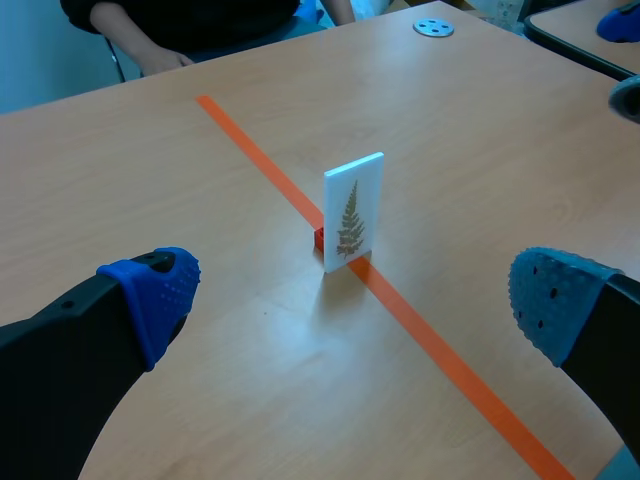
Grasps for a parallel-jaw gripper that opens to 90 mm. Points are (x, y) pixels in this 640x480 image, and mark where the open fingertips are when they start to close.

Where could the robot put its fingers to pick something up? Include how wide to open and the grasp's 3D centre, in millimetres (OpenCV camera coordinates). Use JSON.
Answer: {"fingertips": [[317, 213], [386, 178]], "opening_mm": 73, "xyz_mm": [25, -43, 320]}

